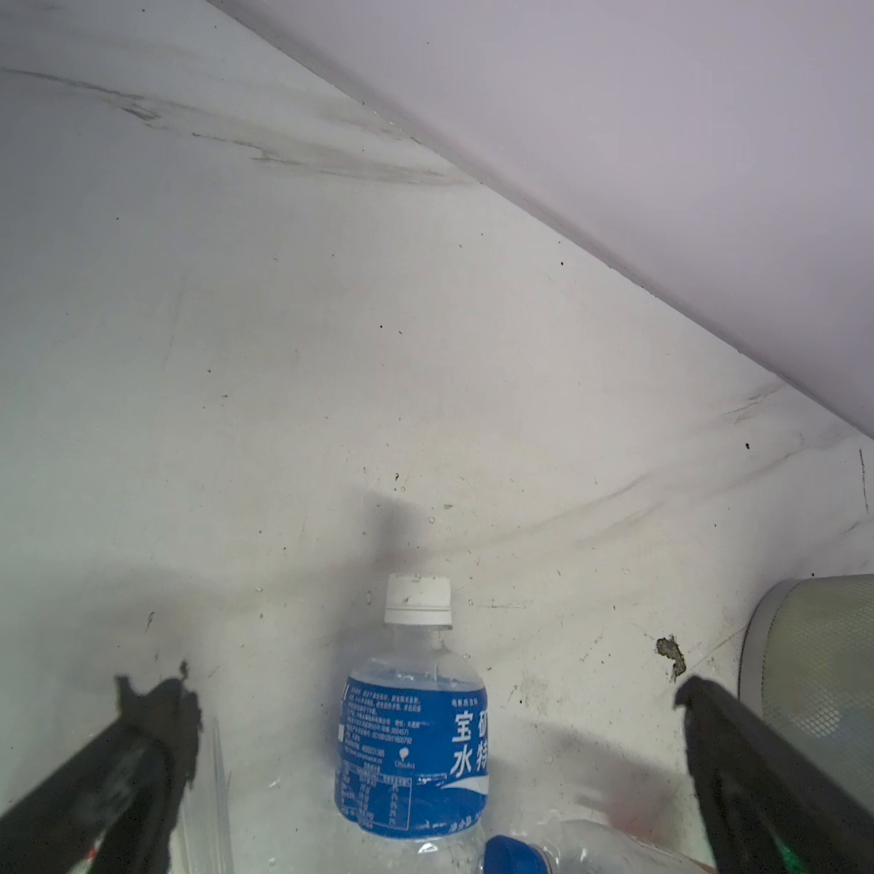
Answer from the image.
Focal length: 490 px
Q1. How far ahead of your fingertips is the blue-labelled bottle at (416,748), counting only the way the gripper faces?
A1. Approx. 2.1 inches.

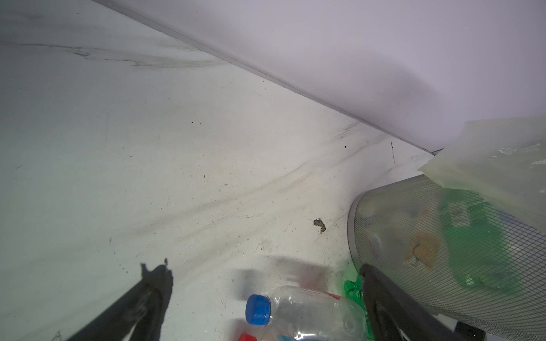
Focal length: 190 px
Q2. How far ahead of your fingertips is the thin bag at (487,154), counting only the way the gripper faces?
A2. Approx. 5.7 inches.

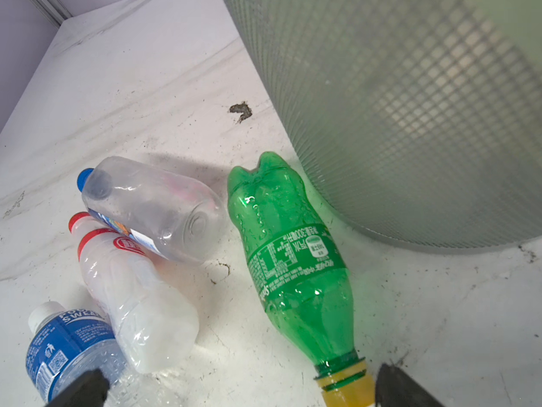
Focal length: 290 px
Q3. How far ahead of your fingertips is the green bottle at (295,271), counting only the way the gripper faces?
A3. Approx. 3.0 inches.

